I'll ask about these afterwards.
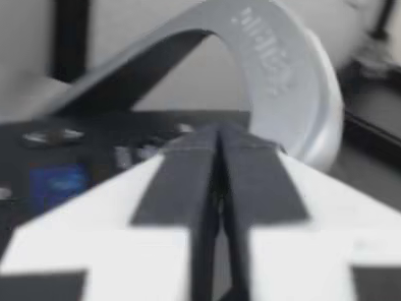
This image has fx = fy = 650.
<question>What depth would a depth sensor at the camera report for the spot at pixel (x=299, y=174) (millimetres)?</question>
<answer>88 mm</answer>
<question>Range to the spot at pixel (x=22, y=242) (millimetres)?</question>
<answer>67 mm</answer>
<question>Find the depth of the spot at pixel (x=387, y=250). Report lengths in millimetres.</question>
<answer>64 mm</answer>
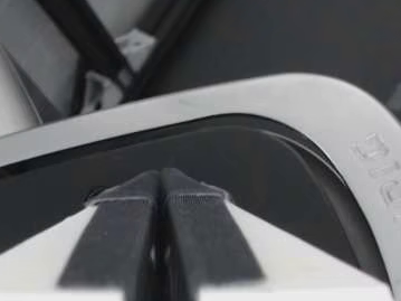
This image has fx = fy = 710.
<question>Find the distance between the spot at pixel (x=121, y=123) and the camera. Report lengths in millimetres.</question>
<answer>156 mm</answer>
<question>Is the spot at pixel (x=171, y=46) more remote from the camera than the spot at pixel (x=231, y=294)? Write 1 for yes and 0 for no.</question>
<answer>1</answer>
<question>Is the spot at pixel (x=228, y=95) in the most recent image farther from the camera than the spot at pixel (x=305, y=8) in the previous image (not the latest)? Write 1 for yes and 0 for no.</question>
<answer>0</answer>
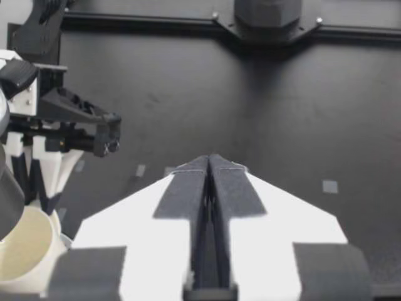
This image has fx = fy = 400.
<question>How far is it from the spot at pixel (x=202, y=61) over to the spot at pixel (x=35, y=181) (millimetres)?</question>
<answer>372 mm</answer>
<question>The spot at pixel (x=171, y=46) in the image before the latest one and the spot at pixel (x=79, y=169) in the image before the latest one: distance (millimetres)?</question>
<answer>363 mm</answer>
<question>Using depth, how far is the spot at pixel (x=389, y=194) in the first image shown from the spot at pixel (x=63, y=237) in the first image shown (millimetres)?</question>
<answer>642 mm</answer>
